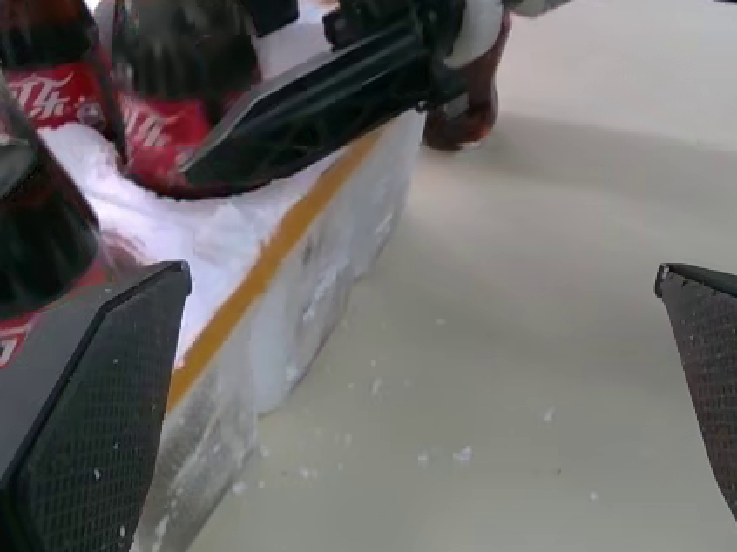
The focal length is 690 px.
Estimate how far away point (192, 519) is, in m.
0.22
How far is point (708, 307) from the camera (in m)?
0.09
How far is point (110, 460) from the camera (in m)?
0.07
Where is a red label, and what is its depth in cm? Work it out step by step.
Position in the image: (61, 94)
Edges: (52, 69), (59, 124)
Span in pixels = √((59 − 52)² + (124 − 69)²) = 55 px
Actual span ≈ 2.0 cm
Distance from the camera = focal length × actual span / span in pixels = 690 × 2.0 / 55 = 25.1 cm
